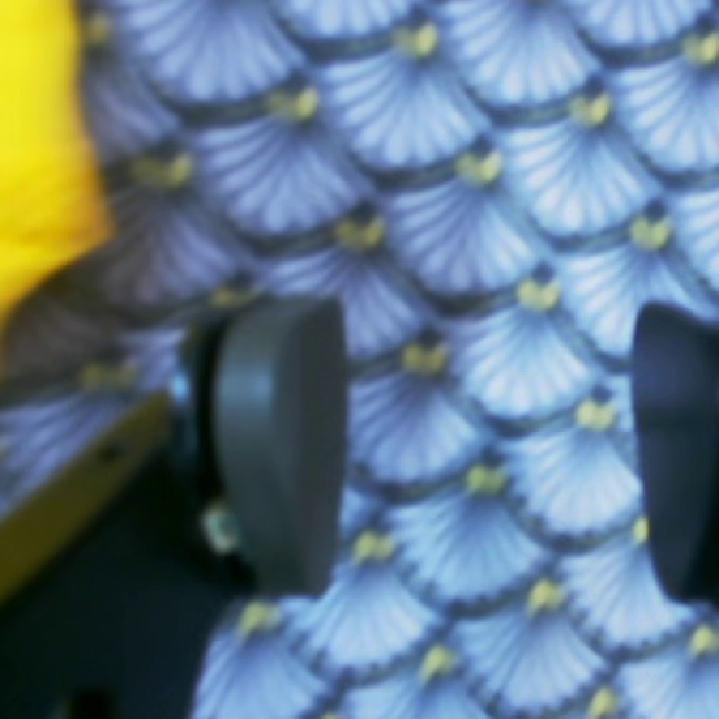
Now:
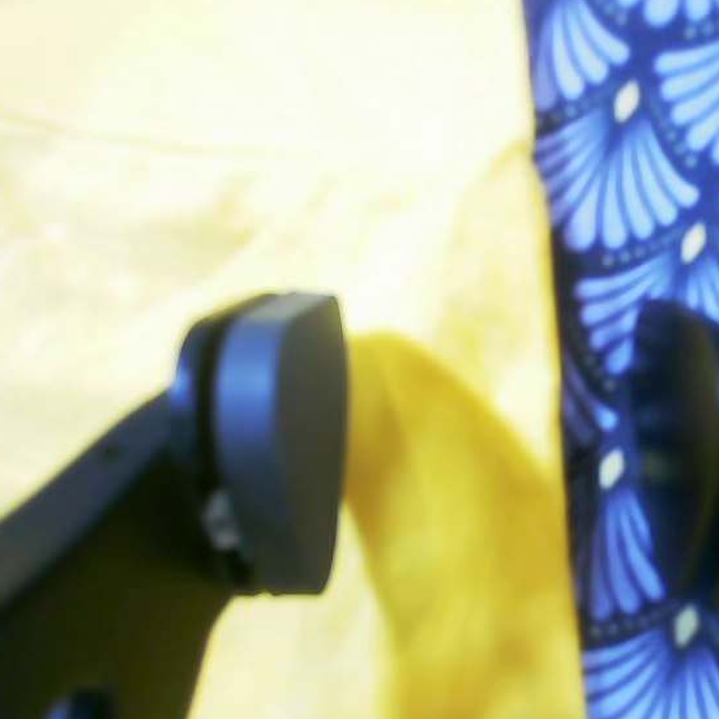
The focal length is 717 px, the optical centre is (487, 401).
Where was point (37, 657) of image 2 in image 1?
on the gripper
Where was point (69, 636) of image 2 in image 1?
on the gripper
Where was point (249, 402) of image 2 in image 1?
moved
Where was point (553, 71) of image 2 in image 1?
out of view
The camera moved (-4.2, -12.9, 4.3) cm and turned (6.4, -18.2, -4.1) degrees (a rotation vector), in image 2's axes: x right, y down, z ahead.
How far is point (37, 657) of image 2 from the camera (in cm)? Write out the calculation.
Match in image 1: it moves with the camera, so can't triangulate
Depth ≈ 6.0 cm
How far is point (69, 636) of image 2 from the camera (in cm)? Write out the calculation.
Match in image 1: it moves with the camera, so can't triangulate
Depth ≈ 6.4 cm
